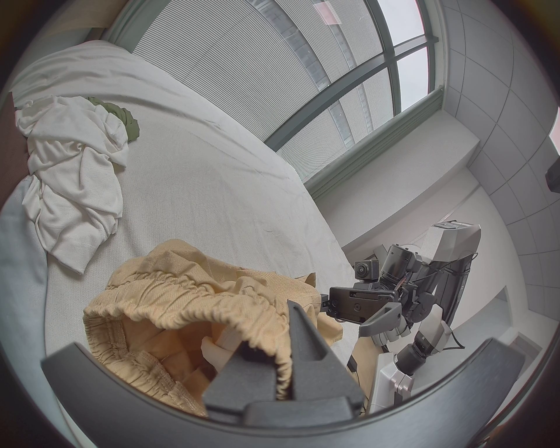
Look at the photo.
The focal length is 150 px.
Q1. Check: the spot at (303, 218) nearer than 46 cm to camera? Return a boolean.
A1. False

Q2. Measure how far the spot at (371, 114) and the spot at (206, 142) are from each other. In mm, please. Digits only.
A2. 1830

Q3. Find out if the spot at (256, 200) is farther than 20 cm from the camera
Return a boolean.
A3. True

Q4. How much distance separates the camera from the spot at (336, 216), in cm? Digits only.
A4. 200.1

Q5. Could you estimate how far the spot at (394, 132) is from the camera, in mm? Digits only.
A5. 1467

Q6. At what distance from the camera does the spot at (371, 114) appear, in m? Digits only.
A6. 1.310

